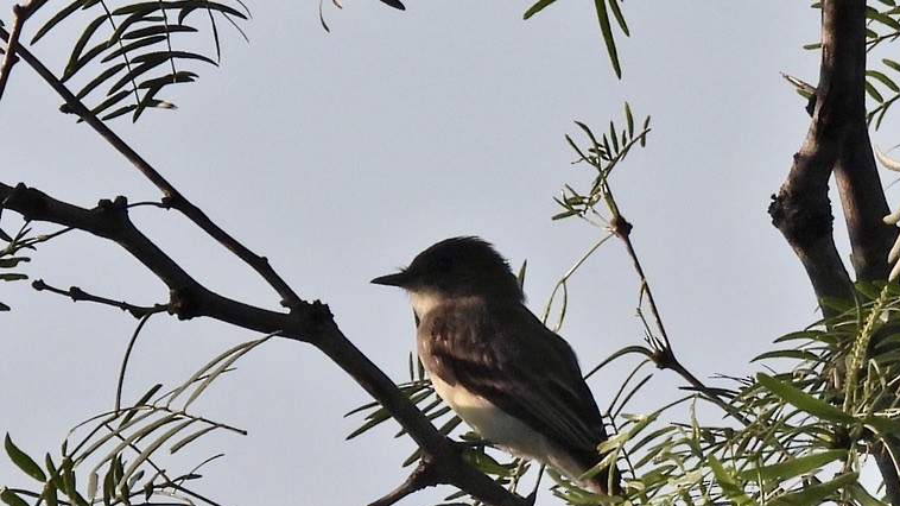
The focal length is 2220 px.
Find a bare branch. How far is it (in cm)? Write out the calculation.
Location: (99, 299)
Edges: (30, 284), (166, 311)
Apparent size = √((166 − 30)² + (311 − 284)²) = 139 px
Physical size ≈ 5.0 cm
Distance from the camera = focal length × physical size / apparent size = 2220 × 5.0 / 139 = 79.9 cm
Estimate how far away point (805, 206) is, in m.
0.837
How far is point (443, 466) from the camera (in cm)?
87.4
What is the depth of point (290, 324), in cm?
81.6
